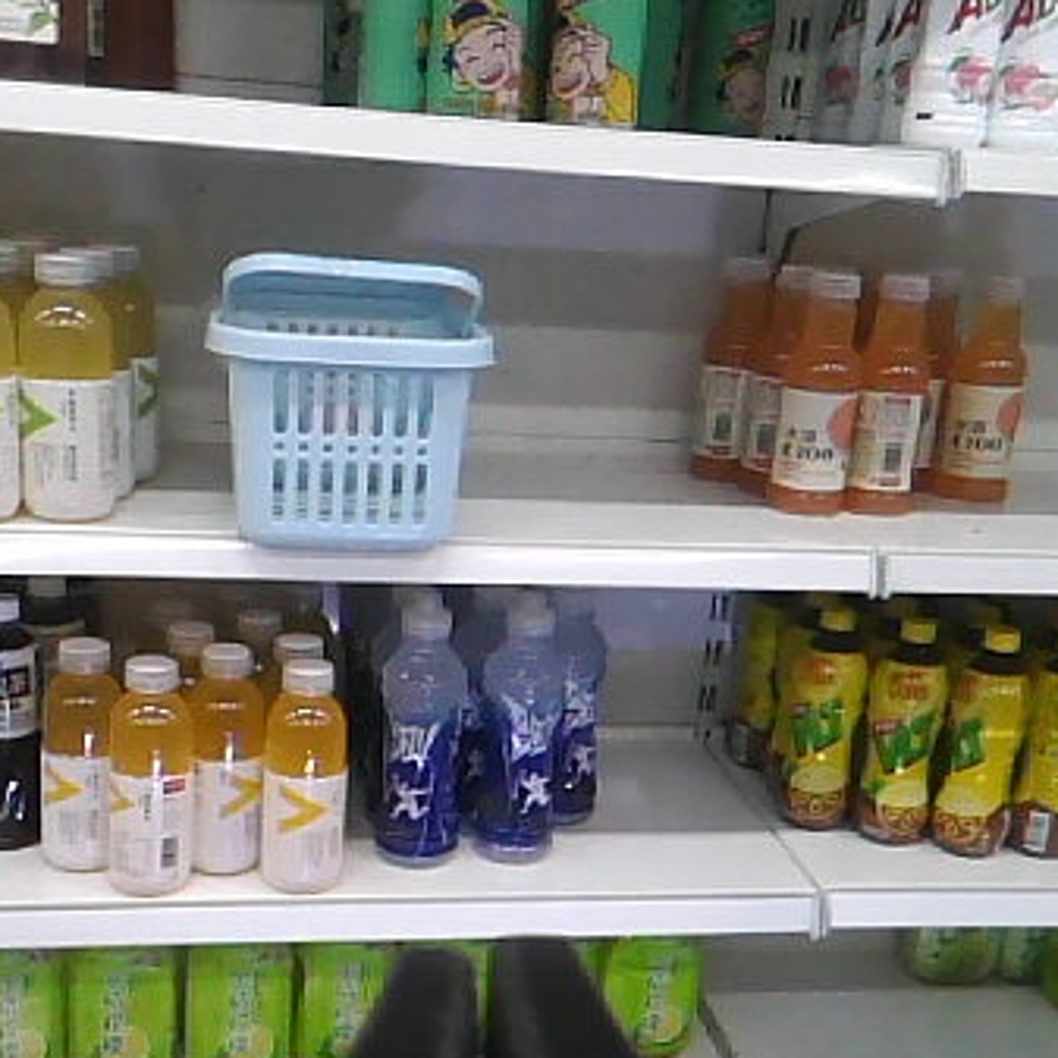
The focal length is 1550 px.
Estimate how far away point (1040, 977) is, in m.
1.67
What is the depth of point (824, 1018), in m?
1.58
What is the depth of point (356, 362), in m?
1.04
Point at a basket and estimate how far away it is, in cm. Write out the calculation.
Position in the image: (340, 409)
Endpoints: (227, 403), (469, 403)
Apparent size = 469 - 227 = 242 px
Actual size ~ 16.6 cm
Depth = focal length * actual size / apparent size = 1550 * 16.6 / 242 = 106.3 cm
